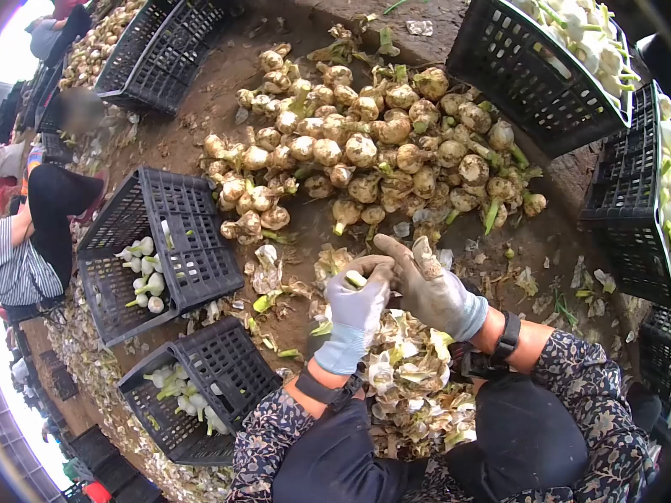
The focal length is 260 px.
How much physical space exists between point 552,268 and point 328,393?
0.579m

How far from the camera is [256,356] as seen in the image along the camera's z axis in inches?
22.88

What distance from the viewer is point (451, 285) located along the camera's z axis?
26.5 cm

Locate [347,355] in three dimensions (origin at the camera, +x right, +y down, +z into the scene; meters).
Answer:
(0.014, 0.124, 0.291)

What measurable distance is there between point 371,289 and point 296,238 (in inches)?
12.24

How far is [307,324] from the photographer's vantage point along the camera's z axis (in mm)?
569

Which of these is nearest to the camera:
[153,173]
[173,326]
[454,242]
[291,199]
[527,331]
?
[527,331]

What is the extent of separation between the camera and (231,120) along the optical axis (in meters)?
0.576

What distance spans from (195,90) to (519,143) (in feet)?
2.827

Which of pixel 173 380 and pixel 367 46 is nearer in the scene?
pixel 367 46

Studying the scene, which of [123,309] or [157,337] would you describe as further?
[157,337]

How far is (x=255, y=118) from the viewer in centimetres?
55.4

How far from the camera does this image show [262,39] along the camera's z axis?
530 millimetres

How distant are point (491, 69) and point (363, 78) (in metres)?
0.301

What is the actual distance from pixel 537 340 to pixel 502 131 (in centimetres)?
35.5

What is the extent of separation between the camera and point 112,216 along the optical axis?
17.75 inches

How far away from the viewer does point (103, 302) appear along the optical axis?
20.44 inches

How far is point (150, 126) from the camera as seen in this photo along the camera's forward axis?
636mm

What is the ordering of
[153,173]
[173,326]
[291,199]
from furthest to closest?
[173,326] → [291,199] → [153,173]

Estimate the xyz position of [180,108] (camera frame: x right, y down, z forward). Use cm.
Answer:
(-46.9, -42.9, 58.9)

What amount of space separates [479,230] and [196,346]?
0.642 m

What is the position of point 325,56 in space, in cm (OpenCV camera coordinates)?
(-2.5, -47.3, 49.7)

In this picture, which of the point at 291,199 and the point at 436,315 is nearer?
the point at 436,315
